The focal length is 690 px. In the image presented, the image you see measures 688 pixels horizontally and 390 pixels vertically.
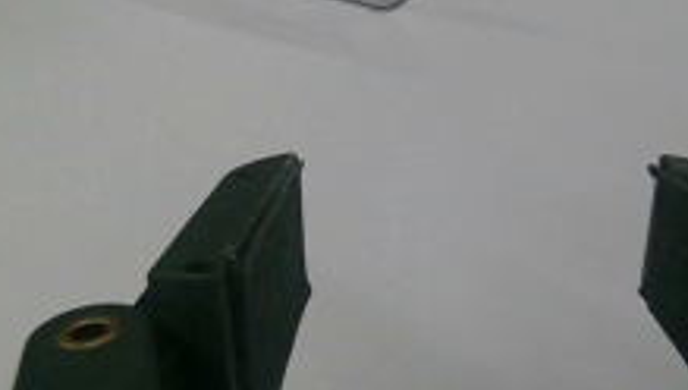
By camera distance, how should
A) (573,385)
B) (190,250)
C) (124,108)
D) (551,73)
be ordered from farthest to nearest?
1. (124,108)
2. (551,73)
3. (573,385)
4. (190,250)

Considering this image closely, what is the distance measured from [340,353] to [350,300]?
0.02 metres

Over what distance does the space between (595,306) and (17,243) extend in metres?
0.19

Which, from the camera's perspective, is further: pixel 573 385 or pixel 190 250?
pixel 573 385

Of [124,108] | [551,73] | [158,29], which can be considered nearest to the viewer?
[551,73]

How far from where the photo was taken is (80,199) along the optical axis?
0.26 metres

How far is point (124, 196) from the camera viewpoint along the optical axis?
25.5cm

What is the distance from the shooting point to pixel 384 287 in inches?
7.92

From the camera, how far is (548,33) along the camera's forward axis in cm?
27.8

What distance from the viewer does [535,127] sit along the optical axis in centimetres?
23.7

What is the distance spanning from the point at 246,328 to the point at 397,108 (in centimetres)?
19.3

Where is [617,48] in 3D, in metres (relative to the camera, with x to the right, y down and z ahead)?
(0.109, -0.058, 0.261)

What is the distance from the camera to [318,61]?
11.62 inches

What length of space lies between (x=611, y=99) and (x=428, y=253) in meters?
0.10

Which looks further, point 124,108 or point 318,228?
point 124,108

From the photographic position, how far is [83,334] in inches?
2.93

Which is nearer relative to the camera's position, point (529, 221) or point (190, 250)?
point (190, 250)

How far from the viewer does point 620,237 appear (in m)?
0.20

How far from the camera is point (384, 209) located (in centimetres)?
22.4

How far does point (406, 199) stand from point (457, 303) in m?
0.05

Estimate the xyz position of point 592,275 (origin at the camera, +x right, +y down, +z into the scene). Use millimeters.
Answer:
(71, 23, 188)

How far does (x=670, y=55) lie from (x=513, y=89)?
6.4 cm

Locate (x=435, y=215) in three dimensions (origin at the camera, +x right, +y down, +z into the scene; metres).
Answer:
(0.030, 0.006, 0.217)
